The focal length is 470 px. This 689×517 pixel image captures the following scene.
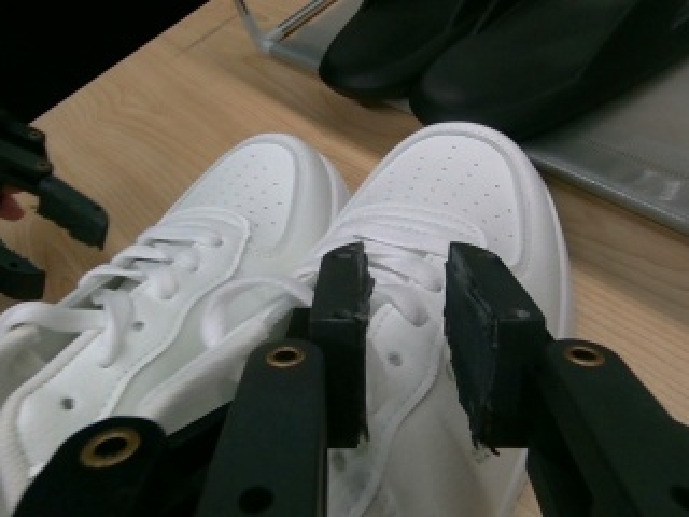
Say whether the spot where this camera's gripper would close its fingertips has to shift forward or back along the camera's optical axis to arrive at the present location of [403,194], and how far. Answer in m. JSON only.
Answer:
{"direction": "forward", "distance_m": 0.079}

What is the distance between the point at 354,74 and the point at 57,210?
18.5 centimetres

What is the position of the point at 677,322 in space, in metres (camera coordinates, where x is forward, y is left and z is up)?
(0.181, -0.135, -0.026)

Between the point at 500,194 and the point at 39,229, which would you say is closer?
the point at 500,194

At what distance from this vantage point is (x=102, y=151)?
1.349 feet

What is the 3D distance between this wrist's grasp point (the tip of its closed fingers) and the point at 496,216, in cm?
7.9

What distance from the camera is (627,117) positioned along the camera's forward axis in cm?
24.4

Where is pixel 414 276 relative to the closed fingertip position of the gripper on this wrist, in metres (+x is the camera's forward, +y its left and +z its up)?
(0.033, -0.007, 0.001)

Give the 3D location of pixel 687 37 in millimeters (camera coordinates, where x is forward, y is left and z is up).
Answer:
(243, -187, 120)

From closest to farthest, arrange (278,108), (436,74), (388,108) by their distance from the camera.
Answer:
(436,74) < (388,108) < (278,108)

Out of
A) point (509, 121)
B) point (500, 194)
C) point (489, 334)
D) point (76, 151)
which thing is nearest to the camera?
point (489, 334)

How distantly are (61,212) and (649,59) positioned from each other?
1.036 feet

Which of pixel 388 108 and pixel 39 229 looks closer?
pixel 388 108

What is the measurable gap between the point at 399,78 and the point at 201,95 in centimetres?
20.8

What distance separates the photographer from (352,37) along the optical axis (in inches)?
12.52

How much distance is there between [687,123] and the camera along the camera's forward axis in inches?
9.01

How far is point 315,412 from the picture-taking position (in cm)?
6.1

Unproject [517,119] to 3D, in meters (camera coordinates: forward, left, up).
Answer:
(0.236, -0.089, 0.072)

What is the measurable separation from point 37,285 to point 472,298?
210 mm

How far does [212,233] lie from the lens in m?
0.192

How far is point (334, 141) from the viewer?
31.9 centimetres

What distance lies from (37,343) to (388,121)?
236 millimetres

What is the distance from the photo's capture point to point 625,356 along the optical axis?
0.180 metres

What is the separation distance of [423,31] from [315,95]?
9.9 centimetres

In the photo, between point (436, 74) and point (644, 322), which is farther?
point (436, 74)

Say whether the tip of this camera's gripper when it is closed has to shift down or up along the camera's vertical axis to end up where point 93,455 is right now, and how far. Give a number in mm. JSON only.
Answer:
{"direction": "down", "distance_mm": 17}

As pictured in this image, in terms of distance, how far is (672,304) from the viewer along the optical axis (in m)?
0.186
